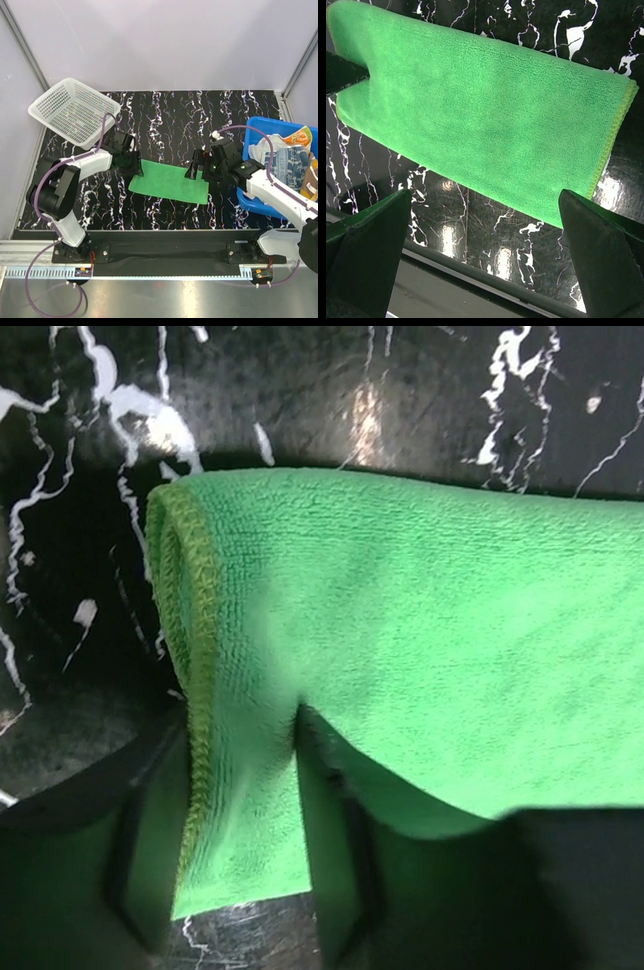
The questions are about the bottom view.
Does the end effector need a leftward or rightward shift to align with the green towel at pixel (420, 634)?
right
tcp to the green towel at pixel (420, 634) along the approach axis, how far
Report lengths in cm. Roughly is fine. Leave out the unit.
2
